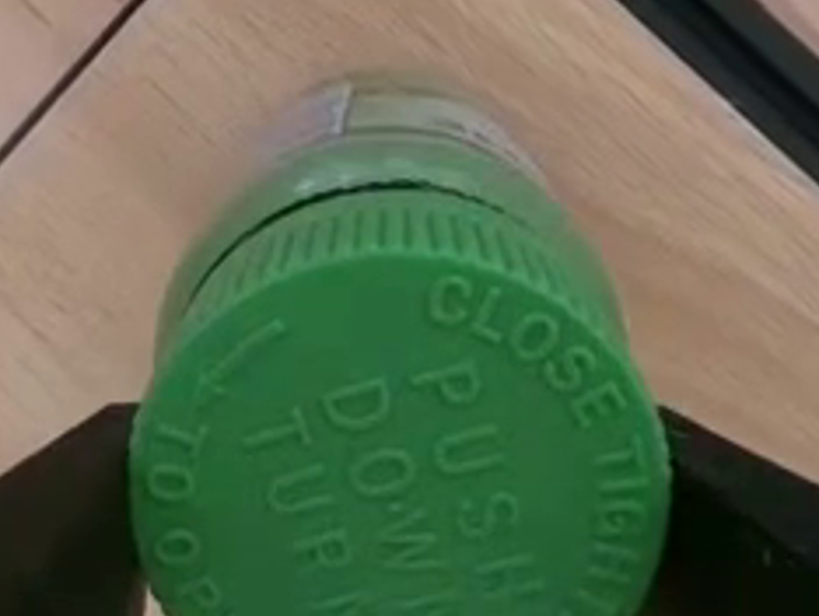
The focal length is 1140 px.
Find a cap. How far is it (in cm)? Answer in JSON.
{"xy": [400, 442], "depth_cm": 9.3}
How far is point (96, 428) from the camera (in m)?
0.098
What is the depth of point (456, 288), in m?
0.090
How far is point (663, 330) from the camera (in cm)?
19.0
